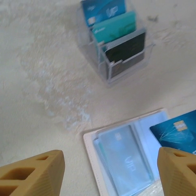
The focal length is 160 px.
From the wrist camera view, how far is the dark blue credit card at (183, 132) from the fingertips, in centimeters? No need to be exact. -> 9 cm
